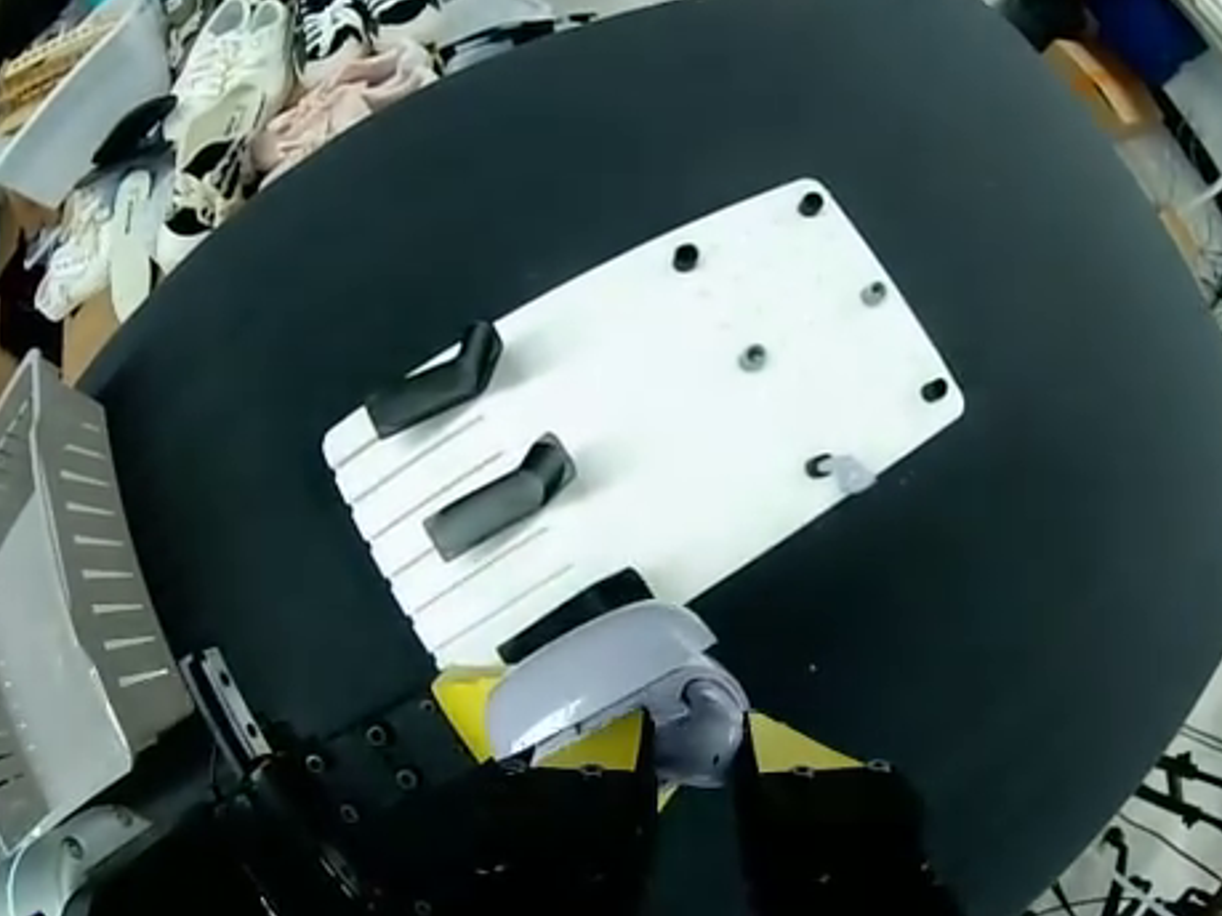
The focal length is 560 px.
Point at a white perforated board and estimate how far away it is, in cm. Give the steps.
Pixel: (690, 446)
Opposite edges: (552, 292), (727, 572)
Apparent size = sqrt((727 - 552)**2 + (572 - 292)**2) = 330 px
Physical size ~ 15.7 cm
Depth = focal length * physical size / apparent size = 560 * 15.7 / 330 = 26.6 cm
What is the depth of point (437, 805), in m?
0.227
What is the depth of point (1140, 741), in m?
0.309
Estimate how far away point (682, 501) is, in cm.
25.4
